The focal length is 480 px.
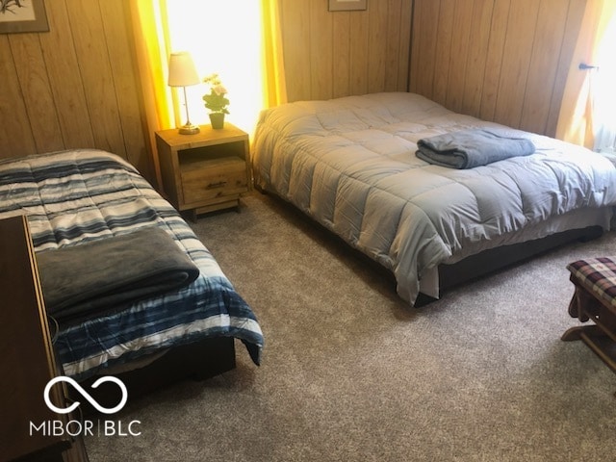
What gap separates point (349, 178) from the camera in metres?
2.63

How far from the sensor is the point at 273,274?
2.64 metres

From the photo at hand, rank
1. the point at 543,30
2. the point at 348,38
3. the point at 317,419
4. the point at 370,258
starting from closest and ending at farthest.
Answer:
the point at 317,419 < the point at 370,258 < the point at 543,30 < the point at 348,38

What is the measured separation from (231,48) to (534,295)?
2.56 metres

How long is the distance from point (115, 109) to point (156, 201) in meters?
1.22

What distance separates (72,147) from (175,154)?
753mm

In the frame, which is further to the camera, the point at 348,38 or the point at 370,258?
the point at 348,38

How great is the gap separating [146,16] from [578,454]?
325 centimetres

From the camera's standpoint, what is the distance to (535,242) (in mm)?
2656

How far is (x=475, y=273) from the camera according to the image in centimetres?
250

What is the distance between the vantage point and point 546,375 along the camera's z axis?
74.8 inches

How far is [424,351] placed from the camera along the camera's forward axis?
2053 mm

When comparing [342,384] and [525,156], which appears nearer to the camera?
[342,384]

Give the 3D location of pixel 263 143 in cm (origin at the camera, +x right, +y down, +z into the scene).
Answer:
(-32, -63, 348)

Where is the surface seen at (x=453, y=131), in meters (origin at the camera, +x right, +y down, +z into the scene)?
(0.97, -0.66, 3.20)

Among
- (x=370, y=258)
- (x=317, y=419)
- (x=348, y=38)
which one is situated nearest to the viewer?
(x=317, y=419)

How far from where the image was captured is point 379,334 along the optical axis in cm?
216

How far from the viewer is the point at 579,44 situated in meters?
2.93

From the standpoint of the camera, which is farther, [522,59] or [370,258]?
[522,59]

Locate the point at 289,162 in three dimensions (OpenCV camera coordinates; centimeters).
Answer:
(-12, -45, 317)

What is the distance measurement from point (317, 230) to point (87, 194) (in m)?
1.37

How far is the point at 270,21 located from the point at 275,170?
3.68 ft

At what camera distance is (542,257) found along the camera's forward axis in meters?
2.76
